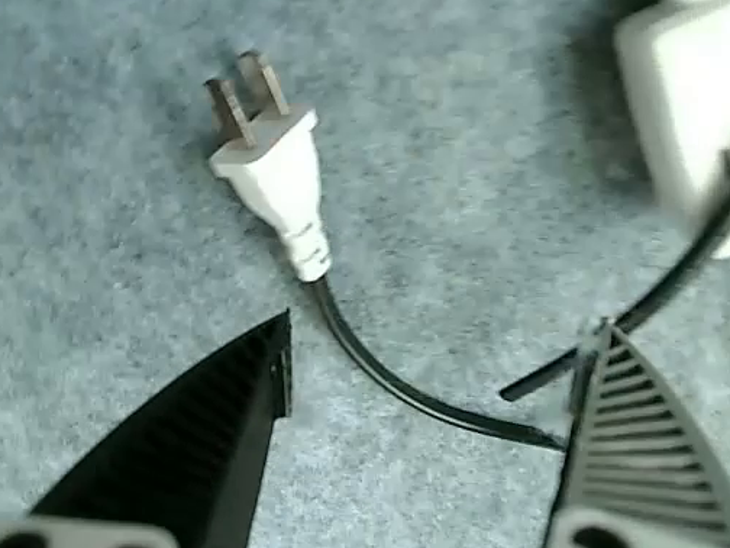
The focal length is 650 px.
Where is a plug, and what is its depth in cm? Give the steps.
Location: (267, 155)
Endpoints: (240, 198), (312, 140)
Apparent size = sqrt((312 - 240)**2 + (198 - 140)**2) = 92 px
Actual size ~ 1.9 cm
Distance from the camera = focal length * actual size / apparent size = 650 * 1.9 / 92 = 13.4 cm
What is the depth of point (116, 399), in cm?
19.8
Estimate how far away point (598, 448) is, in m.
0.089
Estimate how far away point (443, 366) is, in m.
0.182
